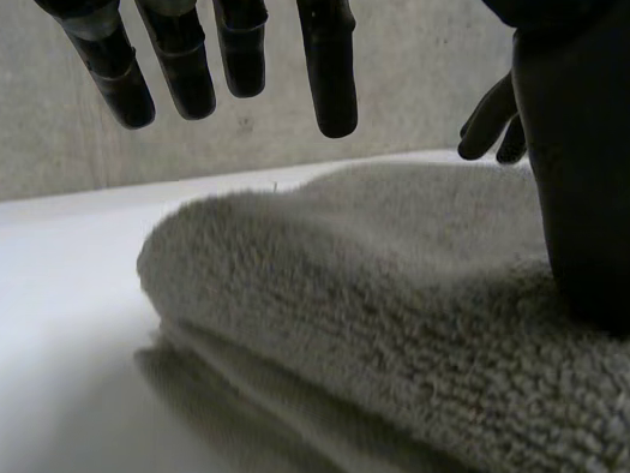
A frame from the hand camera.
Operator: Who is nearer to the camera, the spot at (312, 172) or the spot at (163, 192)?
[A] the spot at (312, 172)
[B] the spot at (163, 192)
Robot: B
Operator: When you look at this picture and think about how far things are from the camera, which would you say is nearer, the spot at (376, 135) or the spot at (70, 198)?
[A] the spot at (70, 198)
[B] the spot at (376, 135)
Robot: A
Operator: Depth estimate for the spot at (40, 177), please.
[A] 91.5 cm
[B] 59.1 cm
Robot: B
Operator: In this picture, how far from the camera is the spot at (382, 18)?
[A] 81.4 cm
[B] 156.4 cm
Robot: A
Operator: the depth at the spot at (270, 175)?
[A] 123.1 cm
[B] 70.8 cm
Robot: B
